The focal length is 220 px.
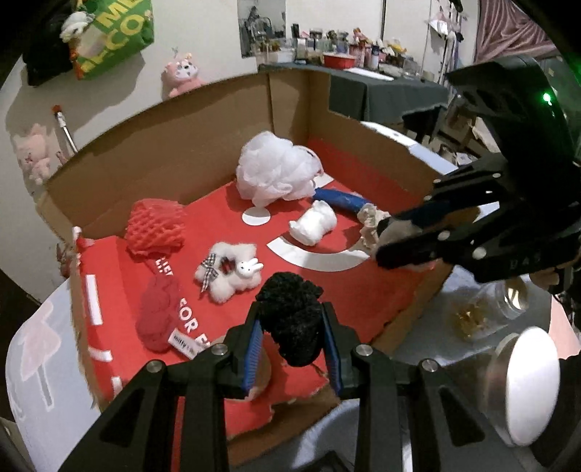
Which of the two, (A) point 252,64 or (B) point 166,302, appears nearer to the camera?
(B) point 166,302

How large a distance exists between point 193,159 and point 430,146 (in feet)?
6.247

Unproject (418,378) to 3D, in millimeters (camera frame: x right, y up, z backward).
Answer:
(45, -45, -61)

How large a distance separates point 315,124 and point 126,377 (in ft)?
1.220

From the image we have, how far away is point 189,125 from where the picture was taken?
7.53 inches

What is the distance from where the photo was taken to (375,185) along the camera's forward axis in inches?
10.12

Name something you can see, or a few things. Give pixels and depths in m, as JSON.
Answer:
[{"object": "red-lined cardboard box", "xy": [367, 171], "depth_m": 0.262}, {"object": "black pompom", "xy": [291, 316], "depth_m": 0.099}]

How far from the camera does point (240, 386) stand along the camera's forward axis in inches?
2.50

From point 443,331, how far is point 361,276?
3.95 inches

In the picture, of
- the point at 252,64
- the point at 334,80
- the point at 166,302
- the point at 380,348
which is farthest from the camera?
the point at 252,64

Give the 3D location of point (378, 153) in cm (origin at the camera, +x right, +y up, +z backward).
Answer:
(10.6, 12.0, -23.7)

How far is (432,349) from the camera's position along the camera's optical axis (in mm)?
157

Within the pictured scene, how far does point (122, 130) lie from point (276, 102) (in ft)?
0.608

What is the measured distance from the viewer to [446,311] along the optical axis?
0.579 ft

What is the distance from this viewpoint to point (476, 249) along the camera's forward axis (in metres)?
0.083

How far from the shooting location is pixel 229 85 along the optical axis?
185 mm

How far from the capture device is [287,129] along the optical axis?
0.276 m

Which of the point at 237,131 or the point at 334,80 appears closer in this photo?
the point at 237,131
